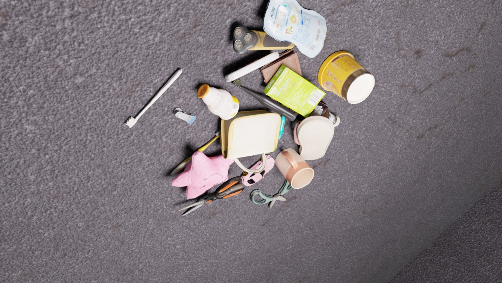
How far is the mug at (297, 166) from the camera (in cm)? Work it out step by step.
Edges: (279, 152), (308, 184)
Physical size ≈ 13.2 cm
Size in pixels = √((308 − 279)² + (184 − 152)²) = 43 px
Focal length ≈ 360 px
Depth = focal length × physical size / size in pixels = 360 × 13.2 / 43 = 110.5 cm
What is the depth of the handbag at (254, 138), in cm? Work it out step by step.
Edges: (220, 134), (279, 134)
Physical size ≈ 15.8 cm
Size in pixels = 279 − 220 = 59 px
Depth = focal length × physical size / size in pixels = 360 × 15.8 / 59 = 96.4 cm
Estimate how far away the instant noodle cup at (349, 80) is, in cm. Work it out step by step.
Edges: (326, 58), (366, 98)
Physical size ≈ 15.5 cm
Size in pixels = √((366 − 326)² + (98 − 58)²) = 57 px
Depth = focal length × physical size / size in pixels = 360 × 15.5 / 57 = 97.9 cm
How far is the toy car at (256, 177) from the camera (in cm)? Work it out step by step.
Edges: (242, 183), (274, 159)
Physical size ≈ 12.2 cm
Size in pixels = √((274 − 242)² + (183 − 159)²) = 40 px
Depth = focal length × physical size / size in pixels = 360 × 12.2 / 40 = 109.8 cm
